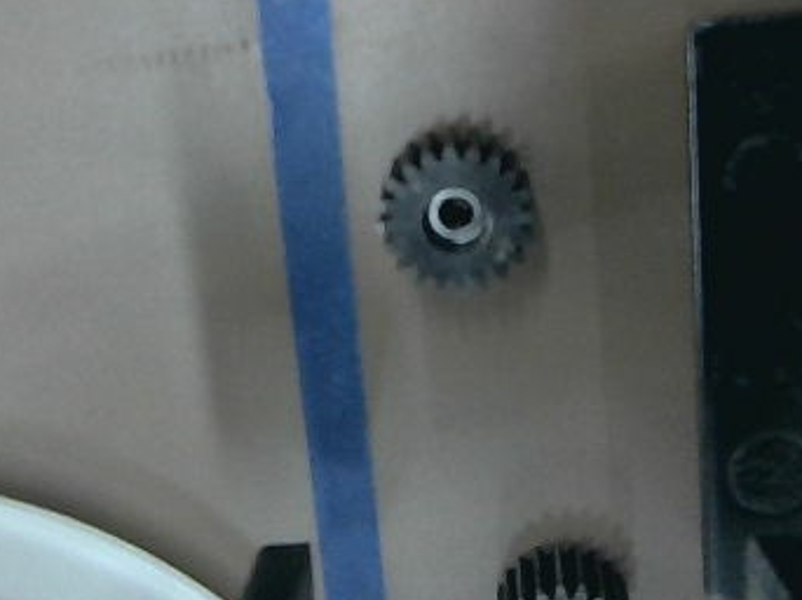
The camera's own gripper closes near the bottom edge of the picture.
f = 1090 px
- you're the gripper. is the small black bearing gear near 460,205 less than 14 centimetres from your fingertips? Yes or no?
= yes
